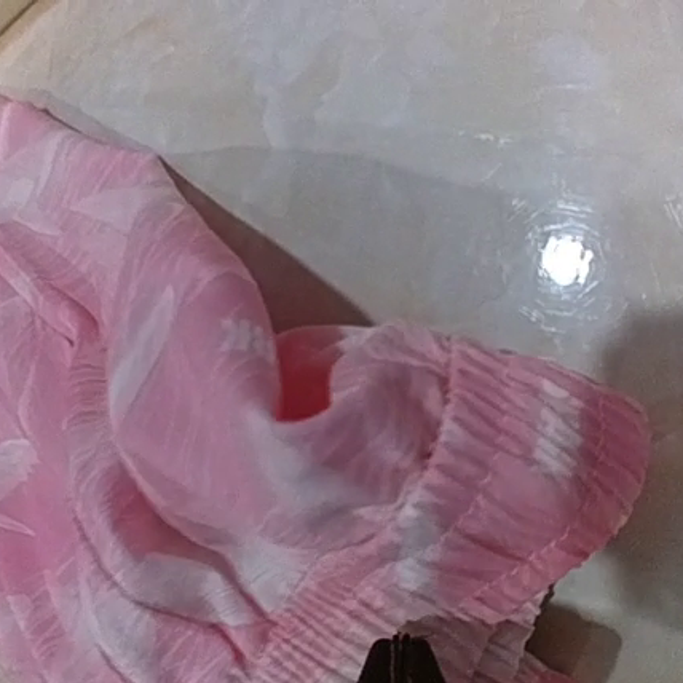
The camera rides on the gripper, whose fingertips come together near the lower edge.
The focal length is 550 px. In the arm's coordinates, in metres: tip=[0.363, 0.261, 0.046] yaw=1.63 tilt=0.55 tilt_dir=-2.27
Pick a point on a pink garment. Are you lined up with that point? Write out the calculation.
Pink garment: at (176, 506)
Going straight down, the gripper lands at: (417, 640)
Offset right in the image ≈ -0.074 m
Offset up in the image ≈ 0.017 m
Image right, in the arm's axes = (cos(yaw), sin(yaw)) = (cos(1.63), sin(1.63)) = (-0.059, 0.998)
Image up, in the arm's axes = (-sin(yaw), cos(yaw)) = (-0.998, -0.059)
Move = offset right * image right + offset up * image up = -0.074 * (-0.059, 0.998) + 0.017 * (-0.998, -0.059) = (-0.013, -0.075) m
Goal = tip + move = (0.363, 0.261) + (-0.013, -0.075) = (0.350, 0.186) m
Distance to move = sqrt((-0.013)^2 + (-0.075)^2) = 0.076 m
Lined up (within 0.02 m)? 0.076 >= 0.02, so no
